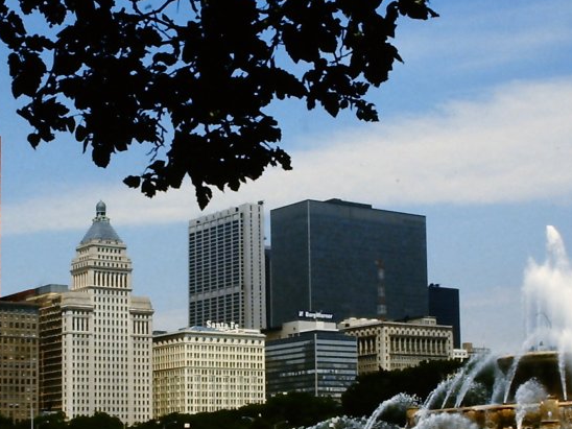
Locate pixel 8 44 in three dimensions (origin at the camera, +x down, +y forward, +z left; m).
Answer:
(-1.47, 10.71, 2.39)

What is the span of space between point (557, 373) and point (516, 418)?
44.8 feet

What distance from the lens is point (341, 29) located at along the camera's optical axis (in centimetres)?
1040

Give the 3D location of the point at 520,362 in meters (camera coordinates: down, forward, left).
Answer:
(8.97, 76.59, -14.13)

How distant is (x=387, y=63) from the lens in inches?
410

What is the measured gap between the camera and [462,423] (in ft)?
213

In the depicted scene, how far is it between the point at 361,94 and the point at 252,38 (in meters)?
1.12

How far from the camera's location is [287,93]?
34.0 ft

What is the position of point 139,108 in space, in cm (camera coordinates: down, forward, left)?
(-91, 1068, 125)

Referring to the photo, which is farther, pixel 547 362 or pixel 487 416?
pixel 547 362

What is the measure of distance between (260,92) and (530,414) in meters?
55.5

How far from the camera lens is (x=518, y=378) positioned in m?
77.1

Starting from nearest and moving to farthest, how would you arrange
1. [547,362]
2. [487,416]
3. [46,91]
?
[46,91], [487,416], [547,362]

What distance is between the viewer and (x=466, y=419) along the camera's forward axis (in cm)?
6494

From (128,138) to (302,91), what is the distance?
153 centimetres

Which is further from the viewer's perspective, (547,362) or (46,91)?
(547,362)

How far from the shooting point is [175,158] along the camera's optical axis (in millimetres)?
10783

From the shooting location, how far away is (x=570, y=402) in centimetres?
6412

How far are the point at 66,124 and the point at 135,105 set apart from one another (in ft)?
2.12

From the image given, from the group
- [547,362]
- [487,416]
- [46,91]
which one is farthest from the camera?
[547,362]

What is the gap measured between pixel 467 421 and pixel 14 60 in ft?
186

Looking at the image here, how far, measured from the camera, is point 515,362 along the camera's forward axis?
76.6 m
